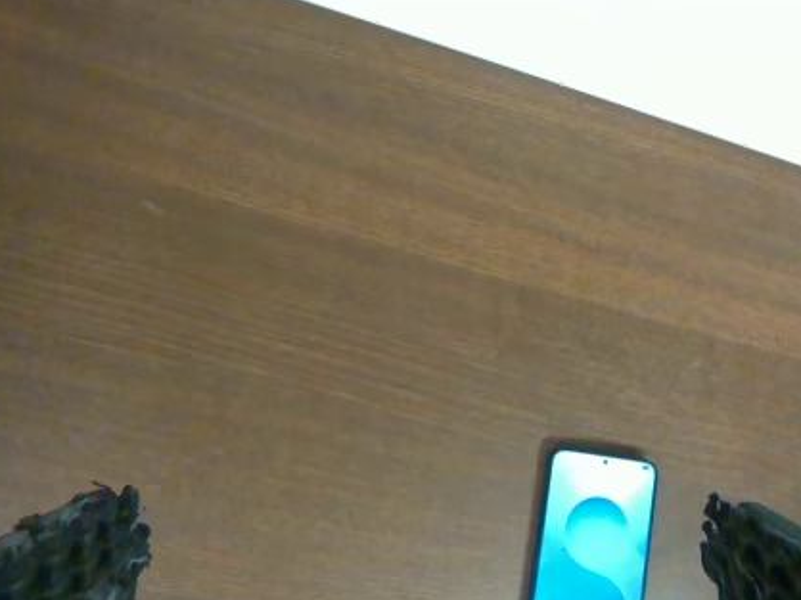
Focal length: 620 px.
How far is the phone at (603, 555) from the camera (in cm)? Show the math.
Actual span ~ 7.6 cm
Edges: (536, 548), (646, 560)
Span in pixels = sqrt((646 - 536)**2 + (560 - 548)**2) = 111 px
Distance = focal length * actual span / span in pixels = 620 * 7.6 / 111 = 42.5 cm
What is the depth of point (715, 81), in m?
0.411
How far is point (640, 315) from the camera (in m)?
0.442
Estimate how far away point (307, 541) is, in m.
0.380
